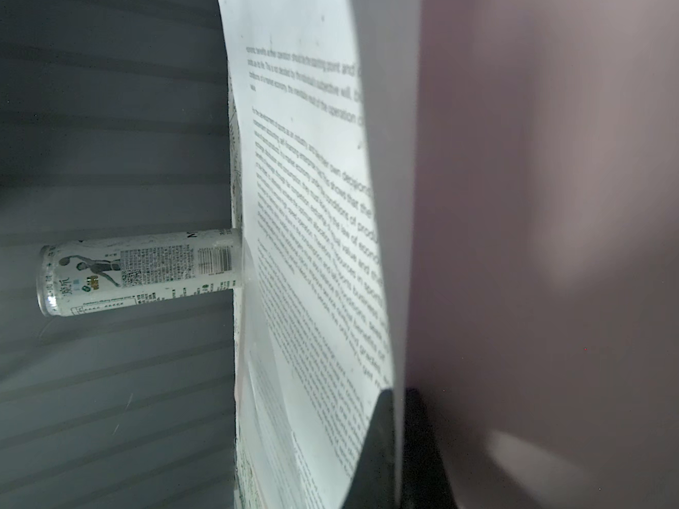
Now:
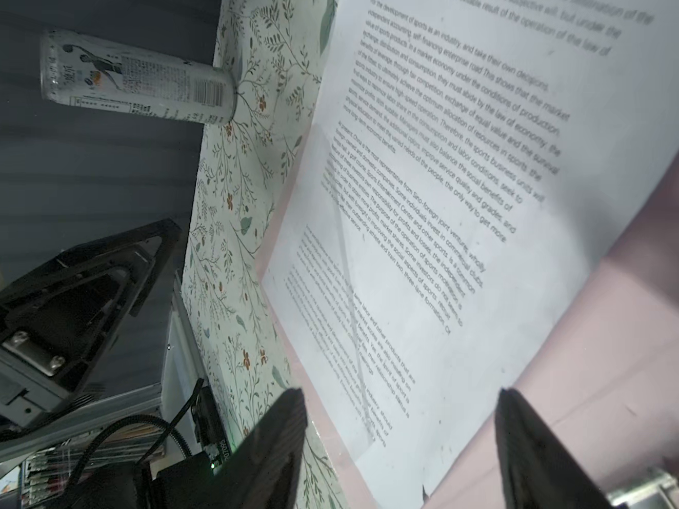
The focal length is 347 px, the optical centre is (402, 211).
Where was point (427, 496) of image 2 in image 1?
out of view
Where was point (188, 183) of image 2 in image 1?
[233, 342]
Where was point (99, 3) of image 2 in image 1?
[124, 197]
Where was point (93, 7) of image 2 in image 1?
[119, 203]
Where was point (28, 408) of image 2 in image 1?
moved
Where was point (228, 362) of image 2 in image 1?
out of view
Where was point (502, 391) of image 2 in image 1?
moved
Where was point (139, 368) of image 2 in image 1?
out of view
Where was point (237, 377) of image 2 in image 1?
out of view
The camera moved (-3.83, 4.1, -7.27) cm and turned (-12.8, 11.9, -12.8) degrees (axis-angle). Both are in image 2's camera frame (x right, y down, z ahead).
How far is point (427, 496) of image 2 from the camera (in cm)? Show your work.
Same point in image 1: out of view, so can't triangulate
Depth by eye ≈ 18.3 cm
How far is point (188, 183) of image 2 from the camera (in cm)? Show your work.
Same point in image 1: (233, 342)
Lens distortion: small, but non-square pixels can throw off triangulation
Depth by eye ≈ 52.8 cm
